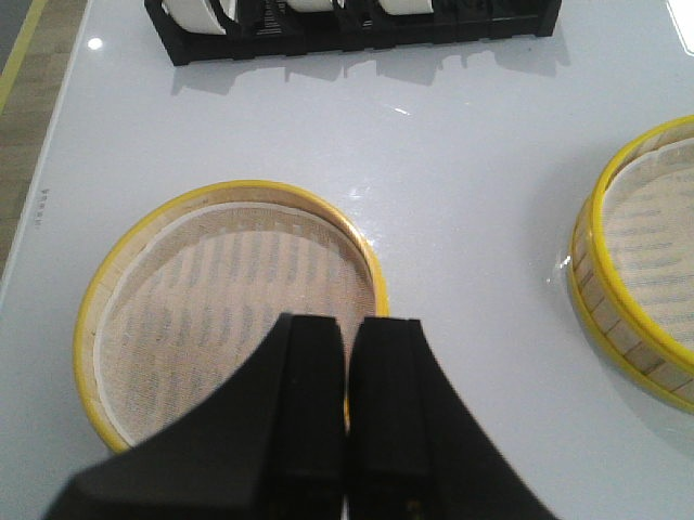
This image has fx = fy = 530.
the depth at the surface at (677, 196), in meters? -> approx. 0.412 m
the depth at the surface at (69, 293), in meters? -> approx. 0.466 m
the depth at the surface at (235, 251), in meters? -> approx. 0.442 m
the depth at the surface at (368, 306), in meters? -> approx. 0.394 m
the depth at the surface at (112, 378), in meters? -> approx. 0.393 m
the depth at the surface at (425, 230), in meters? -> approx. 0.460 m
